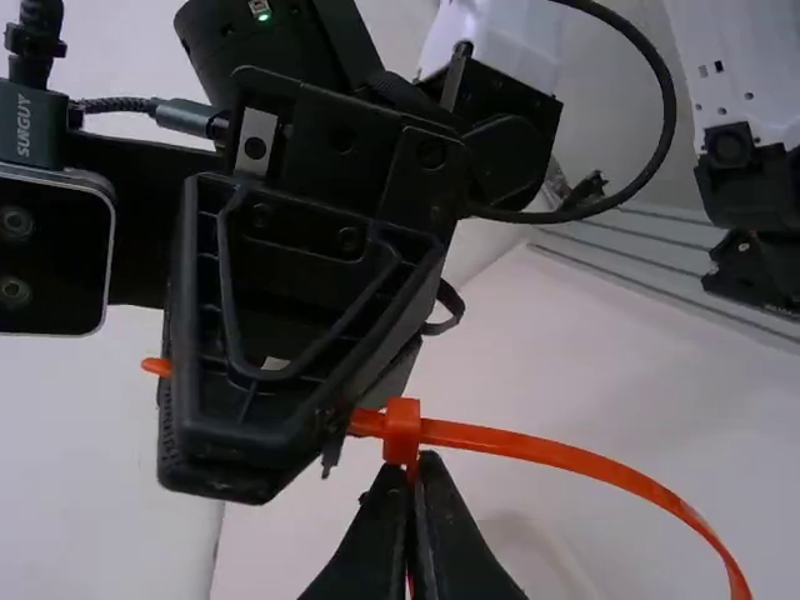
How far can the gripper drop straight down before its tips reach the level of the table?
30.5 cm.
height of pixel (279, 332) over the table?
33.3 cm.
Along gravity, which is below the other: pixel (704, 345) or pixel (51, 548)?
Pixel (704, 345).
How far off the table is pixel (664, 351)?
0.0 cm.
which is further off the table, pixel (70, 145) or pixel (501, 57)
Pixel (70, 145).
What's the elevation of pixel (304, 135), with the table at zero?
36.8 cm.
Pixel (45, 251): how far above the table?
38.3 cm.
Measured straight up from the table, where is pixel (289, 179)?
36.1 cm.
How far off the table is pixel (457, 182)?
33.5 cm.
